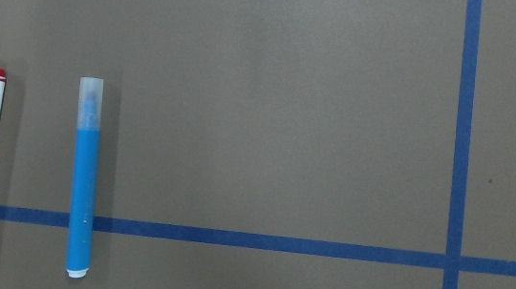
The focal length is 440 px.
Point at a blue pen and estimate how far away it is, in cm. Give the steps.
Pixel: (91, 86)
Edge pixels: (77, 276), (92, 77)
Span in pixels = sqrt((92 - 77)^2 + (276 - 77)^2) = 200 px
Real span ≈ 13.2 cm
Depth = focal length * real span / span in pixels = 440 * 13.2 / 200 = 29.0 cm
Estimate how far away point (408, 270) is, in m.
0.30
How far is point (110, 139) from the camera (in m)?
0.31
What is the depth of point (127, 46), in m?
0.31
